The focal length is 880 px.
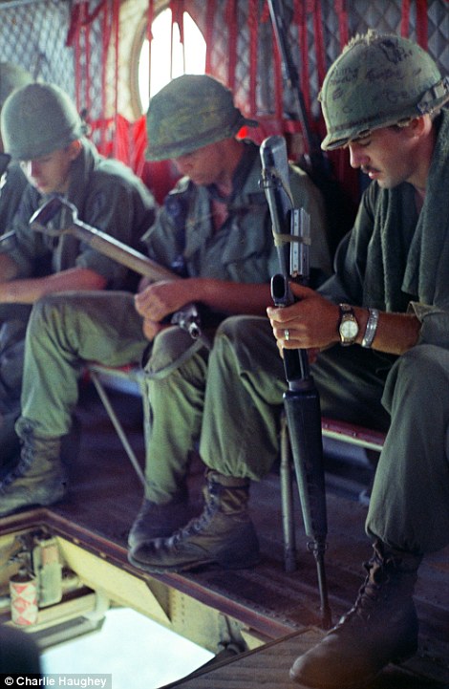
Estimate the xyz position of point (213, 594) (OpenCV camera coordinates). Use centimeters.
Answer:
(-3, 77, 268)

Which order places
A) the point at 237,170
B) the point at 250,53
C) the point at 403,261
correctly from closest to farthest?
the point at 403,261
the point at 237,170
the point at 250,53

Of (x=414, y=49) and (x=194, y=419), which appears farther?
(x=194, y=419)

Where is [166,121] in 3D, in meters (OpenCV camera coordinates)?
(-0.21, -0.81, 3.17)

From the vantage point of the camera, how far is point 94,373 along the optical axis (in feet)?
11.8

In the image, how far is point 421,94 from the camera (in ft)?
7.55

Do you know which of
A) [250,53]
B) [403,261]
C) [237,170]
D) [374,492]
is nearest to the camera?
[374,492]

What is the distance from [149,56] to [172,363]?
2040mm

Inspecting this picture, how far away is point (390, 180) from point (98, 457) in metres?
2.38

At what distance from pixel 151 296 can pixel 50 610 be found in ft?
4.49

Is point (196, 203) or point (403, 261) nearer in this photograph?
point (403, 261)

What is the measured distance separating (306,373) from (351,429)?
0.38 m

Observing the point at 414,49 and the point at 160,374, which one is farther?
the point at 160,374

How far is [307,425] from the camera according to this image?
7.38 feet

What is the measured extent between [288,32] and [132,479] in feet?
6.73

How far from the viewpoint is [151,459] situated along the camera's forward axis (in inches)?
117

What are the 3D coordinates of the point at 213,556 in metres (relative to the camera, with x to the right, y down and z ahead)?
(-0.04, 0.68, 2.81)

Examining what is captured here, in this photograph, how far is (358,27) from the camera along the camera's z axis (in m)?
3.41

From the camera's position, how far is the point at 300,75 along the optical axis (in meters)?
3.63

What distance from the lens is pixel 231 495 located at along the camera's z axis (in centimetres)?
277

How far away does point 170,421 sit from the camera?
2.90 meters

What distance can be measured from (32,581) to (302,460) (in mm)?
1562

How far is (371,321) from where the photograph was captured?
2.25m
